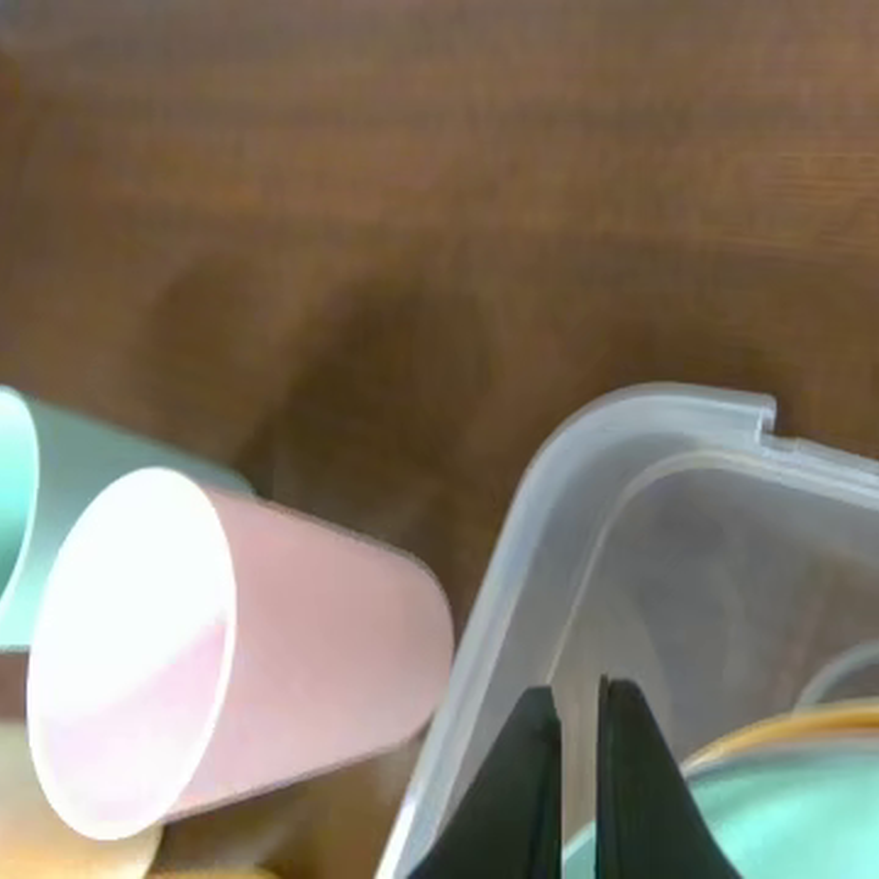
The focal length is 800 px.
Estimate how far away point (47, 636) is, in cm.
19.1
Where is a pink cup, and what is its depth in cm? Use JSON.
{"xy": [242, 650], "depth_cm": 16.1}
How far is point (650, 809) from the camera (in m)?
0.06
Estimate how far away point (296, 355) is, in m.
0.30
